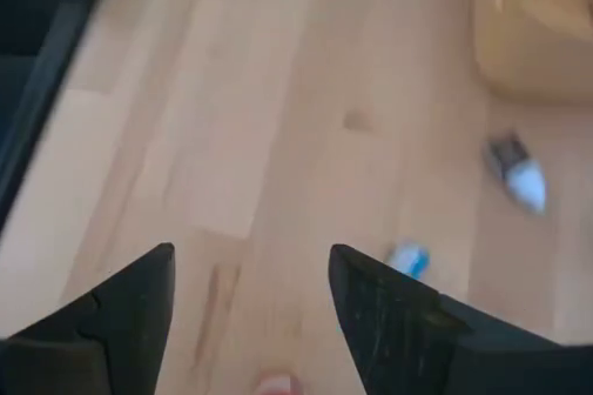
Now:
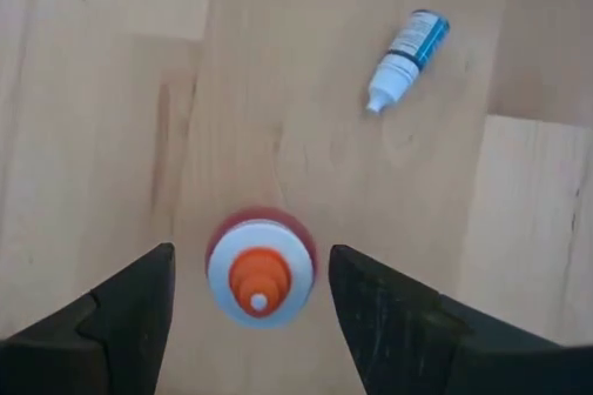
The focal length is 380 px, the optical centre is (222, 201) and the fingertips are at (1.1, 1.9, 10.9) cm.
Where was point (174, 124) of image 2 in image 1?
[220, 299]
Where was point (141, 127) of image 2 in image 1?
[195, 298]
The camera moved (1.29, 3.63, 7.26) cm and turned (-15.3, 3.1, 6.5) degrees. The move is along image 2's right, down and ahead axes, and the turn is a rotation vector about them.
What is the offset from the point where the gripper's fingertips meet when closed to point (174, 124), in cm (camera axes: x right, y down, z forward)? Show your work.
In image 1: (220, 299)
Lens distortion: small
Corrected for the turn = (220, 299) rotated by (15.3, -3.1, -6.5) degrees = (205, 196)
Parallax in y = 196 − 124 = 72 px
Pixels from centre = 196 − 201 = -5 px
Depth = (focal length × move down − pixels from centre × move ahead) / parallax = (380 × 3.63 − (-5) × 7.26) / 72 = (1379.4 − (-36.3)) / 72 = 1415.7 / 72 = 19.7 cm
Right of the camera = (x − centre x) × depth / focal length = (174 − 222) × 19.7 / 380 = -2.5 cm
Down from the camera = (y − centre y) × depth / focal length = (124 − 201) × 19.7 / 380 = -4.0 cm
Offset = (right, down, depth) − fingertips = (-2.5, -4.0, 19.7) − (1.1, 1.9, 10.9) = (-3.6, -5.9, 8.8) cm
Would the fingertips close on that exact spot? no
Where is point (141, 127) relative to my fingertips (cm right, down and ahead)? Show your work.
In image 1: (195, 298)
Lens distortion: small
Corrected for the turn = (195, 298) rotated by (15.3, -3.1, -6.5) degrees = (181, 198)
Parallax in y = 198 − 127 = 71 px
Pixels from centre = 198 − 201 = -3 px
Depth = (focal length × move down − pixels from centre × move ahead) / parallax = (380 × 3.63 − (-3) × 7.26) / 71 = (1379.4 − (-21.78)) / 71 = 1401.18 / 71 = 19.7 cm
Right of the camera = (x − centre x) × depth / focal length = (141 − 222) × 19.7 / 380 = -4.2 cm
Down from the camera = (y − centre y) × depth / focal length = (127 − 201) × 19.7 / 380 = -3.8 cm
Offset = (right, down, depth) − fingertips = (-4.2, -3.8, 19.7) − (1.1, 1.9, 10.9) = (-5.3, -5.7, 8.8) cm
Would the fingertips close on that exact spot? no
